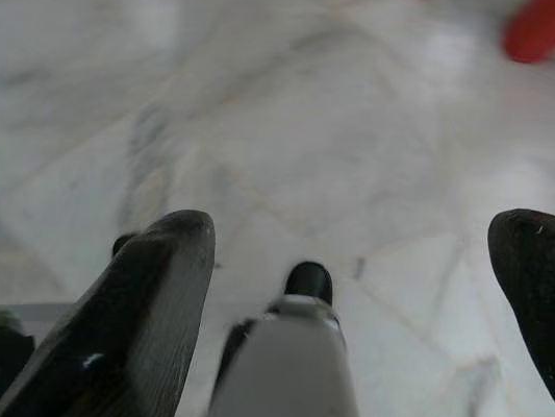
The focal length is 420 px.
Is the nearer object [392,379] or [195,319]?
[195,319]

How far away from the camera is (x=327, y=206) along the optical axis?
0.64 metres

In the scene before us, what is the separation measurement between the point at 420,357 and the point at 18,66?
0.90 meters

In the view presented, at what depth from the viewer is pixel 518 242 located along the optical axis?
8.5 cm

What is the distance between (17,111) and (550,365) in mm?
947

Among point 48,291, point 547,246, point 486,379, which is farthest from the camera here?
point 48,291

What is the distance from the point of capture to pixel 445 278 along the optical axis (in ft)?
1.96

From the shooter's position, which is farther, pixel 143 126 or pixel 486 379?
pixel 143 126

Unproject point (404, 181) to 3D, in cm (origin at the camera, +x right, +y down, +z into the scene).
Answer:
(19.0, -4.0, 62.6)

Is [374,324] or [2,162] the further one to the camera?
[2,162]

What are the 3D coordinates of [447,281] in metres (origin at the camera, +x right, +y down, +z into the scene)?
(0.243, 0.105, 0.597)

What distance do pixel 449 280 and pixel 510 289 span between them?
1.800 feet

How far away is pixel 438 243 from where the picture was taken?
1.982 feet

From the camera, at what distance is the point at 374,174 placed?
0.63 metres

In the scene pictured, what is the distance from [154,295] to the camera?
64 millimetres

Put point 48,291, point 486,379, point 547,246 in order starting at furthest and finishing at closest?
point 48,291 → point 486,379 → point 547,246

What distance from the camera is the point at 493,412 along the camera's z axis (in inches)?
22.34

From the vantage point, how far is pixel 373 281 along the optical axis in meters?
0.62

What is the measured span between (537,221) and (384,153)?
0.57 m

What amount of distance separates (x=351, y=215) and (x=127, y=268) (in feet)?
1.90

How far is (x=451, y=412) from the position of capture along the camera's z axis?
22.78 inches

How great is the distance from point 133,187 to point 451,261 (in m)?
0.51

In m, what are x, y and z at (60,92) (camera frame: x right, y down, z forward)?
(-0.406, -0.218, 0.804)
